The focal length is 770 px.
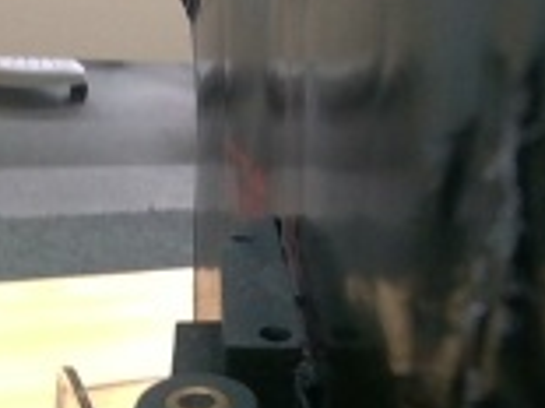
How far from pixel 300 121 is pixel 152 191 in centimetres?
167.3

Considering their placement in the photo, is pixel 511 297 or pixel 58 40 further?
pixel 58 40

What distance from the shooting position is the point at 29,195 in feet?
5.35

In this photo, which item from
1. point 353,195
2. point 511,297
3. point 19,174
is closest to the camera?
point 511,297

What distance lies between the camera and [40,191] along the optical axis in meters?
1.65

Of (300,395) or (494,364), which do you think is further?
(300,395)

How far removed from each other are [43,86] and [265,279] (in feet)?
6.56

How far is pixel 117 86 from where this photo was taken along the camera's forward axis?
218.7 cm

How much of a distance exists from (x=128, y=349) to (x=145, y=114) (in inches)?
65.65

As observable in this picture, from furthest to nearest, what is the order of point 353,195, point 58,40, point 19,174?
point 19,174, point 58,40, point 353,195

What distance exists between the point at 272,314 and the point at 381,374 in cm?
1.8

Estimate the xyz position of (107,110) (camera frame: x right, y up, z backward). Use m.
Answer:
(-0.448, 0.250, -2.048)

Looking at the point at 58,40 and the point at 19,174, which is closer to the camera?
the point at 58,40

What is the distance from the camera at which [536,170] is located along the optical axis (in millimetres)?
53

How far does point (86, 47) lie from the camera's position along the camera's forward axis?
153.4 centimetres

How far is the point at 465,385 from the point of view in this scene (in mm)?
61

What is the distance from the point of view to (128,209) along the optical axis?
1.67m

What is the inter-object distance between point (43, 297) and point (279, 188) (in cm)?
40.6

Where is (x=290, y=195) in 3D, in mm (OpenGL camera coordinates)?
(2, 1, -106)

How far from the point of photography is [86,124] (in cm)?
195.0

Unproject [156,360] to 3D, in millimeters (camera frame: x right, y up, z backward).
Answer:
(-71, -96, -458)

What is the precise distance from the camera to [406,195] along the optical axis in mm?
70

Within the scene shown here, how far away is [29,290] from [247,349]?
437 millimetres
